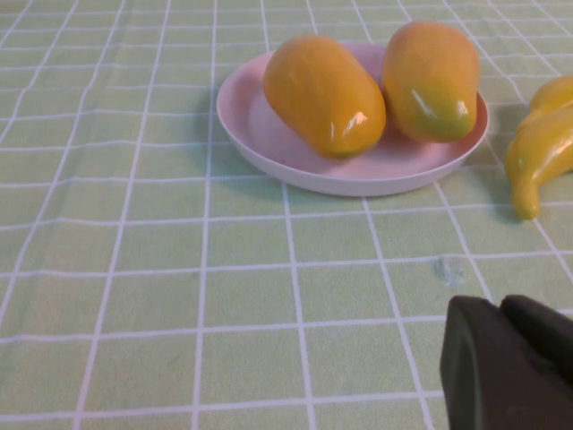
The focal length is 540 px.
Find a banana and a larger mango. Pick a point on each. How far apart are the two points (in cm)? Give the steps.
Banana: pixel (540, 151), depth ≈ 31.9 cm
Larger mango: pixel (319, 90), depth ≈ 33.1 cm
Offset in the image plane ≈ 13.4 cm
Depth offset = 33.1 - 31.9 = 1.2 cm
Total distance = √(offset in the image plane² + depth offset²) = √(13.4² + 1.2²) = 13.5 cm
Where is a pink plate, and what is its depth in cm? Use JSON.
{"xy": [403, 165], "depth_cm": 35.4}
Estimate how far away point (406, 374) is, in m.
0.241
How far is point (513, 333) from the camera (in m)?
0.093
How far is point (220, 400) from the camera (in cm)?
23.2
